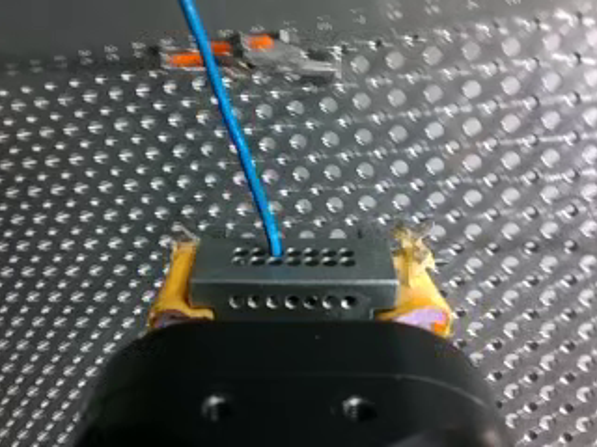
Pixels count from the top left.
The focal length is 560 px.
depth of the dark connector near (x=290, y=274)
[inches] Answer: 4.6
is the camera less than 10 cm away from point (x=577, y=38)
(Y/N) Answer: N.
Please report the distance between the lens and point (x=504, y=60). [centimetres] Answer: 30.0
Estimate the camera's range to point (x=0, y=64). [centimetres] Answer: 38.7
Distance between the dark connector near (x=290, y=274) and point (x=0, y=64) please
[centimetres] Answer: 36.1
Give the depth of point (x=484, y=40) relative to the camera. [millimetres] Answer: 300
